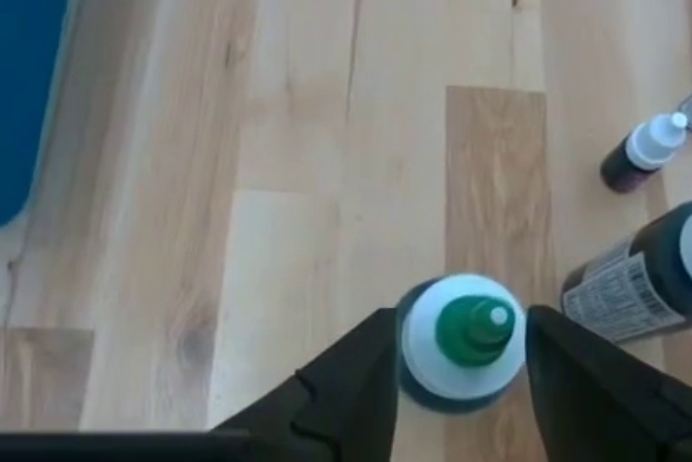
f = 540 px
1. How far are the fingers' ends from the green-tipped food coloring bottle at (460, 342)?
0.3cm
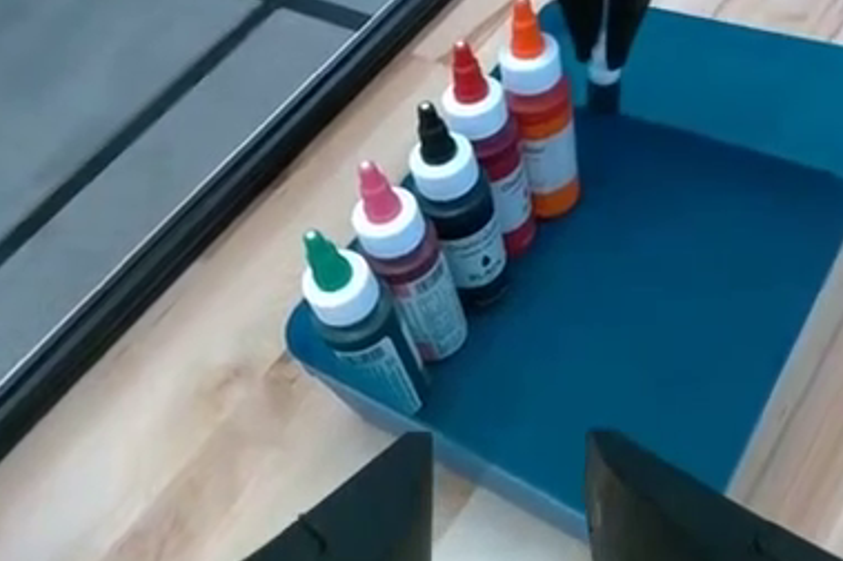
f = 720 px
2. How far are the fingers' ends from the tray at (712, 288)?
27.6cm
